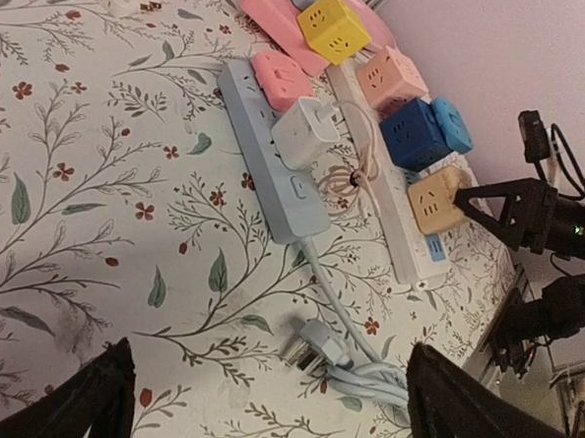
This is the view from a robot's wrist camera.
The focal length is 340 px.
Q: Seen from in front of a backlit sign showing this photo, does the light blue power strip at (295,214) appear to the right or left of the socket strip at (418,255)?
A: left
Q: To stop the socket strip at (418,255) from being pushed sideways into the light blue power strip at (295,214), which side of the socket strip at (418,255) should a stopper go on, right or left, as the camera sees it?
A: left
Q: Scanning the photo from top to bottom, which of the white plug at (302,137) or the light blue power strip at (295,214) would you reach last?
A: the light blue power strip
